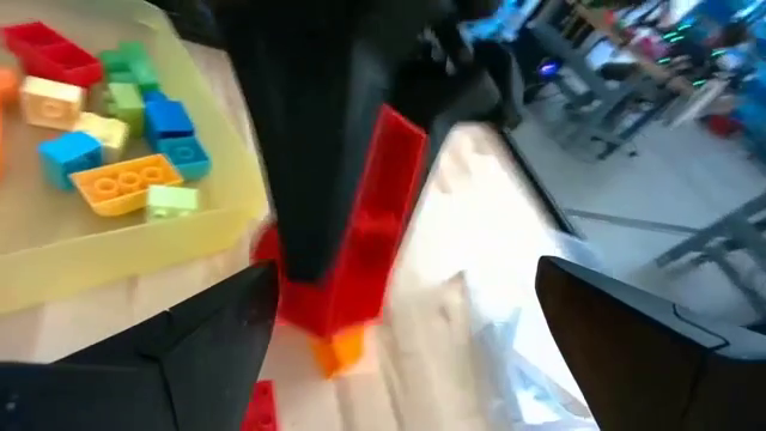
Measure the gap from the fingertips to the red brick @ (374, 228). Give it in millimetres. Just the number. 21
